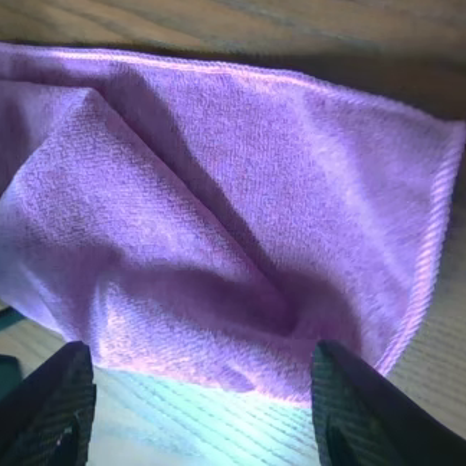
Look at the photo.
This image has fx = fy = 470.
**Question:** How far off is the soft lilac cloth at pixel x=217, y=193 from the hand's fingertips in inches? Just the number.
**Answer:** 5.3

